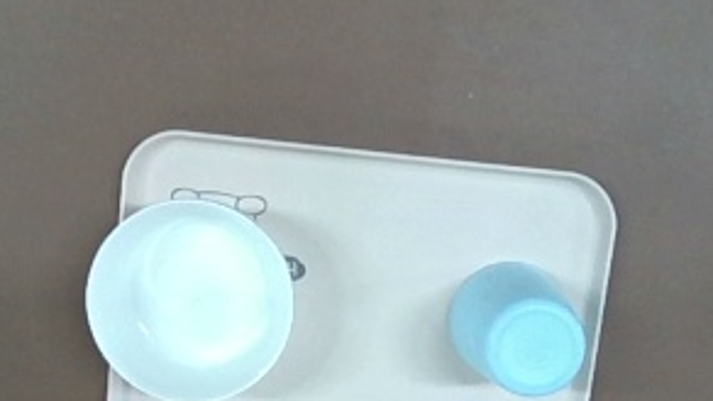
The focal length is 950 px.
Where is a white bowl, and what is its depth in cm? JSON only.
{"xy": [186, 282], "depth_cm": 57.8}
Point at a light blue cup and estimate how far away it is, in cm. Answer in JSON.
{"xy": [518, 331], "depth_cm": 50.9}
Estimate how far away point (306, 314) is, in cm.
60.1
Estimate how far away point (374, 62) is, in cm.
57.4
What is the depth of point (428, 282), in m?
0.597
